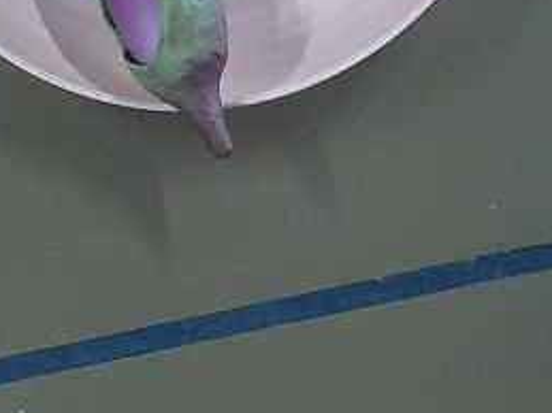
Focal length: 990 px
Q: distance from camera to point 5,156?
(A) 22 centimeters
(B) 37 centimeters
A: B
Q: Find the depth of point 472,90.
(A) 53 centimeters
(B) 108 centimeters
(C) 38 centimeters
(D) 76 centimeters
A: C
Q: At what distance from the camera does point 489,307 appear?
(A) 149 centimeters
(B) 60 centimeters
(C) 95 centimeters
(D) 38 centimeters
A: D
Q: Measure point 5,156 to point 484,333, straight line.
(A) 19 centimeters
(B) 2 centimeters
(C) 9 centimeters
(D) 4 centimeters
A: A
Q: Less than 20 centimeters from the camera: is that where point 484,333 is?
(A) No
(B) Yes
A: A
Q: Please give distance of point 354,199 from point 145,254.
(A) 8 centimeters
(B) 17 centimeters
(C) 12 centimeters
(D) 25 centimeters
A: A
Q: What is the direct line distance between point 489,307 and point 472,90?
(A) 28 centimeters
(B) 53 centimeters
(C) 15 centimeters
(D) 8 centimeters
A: D
